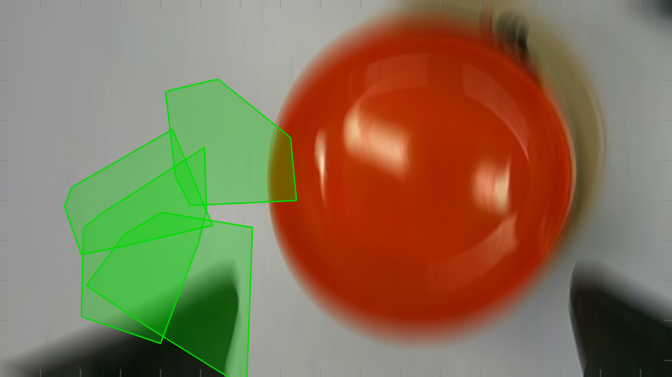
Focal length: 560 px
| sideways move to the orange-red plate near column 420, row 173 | Right by 0.9 cm. |
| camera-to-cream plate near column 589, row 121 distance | 25.3 cm. |
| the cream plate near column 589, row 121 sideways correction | Right by 8.5 cm. |
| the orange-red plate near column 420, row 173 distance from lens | 26.5 cm. |
